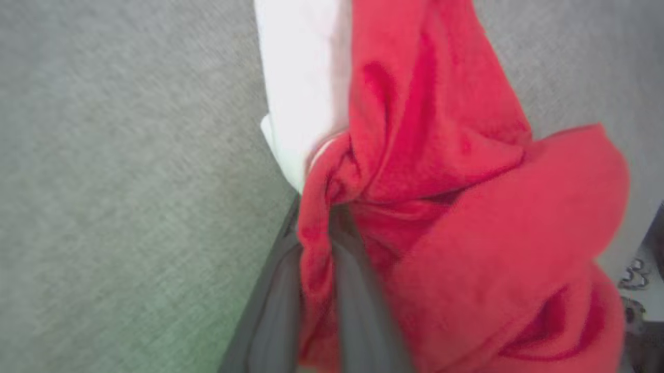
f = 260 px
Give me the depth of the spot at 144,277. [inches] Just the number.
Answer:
3.5
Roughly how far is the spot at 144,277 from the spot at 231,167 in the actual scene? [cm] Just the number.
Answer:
5.0
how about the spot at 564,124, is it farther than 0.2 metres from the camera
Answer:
no
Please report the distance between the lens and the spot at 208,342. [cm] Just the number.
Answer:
9.1
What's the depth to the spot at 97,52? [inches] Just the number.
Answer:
3.9
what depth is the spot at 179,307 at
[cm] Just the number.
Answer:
9.1
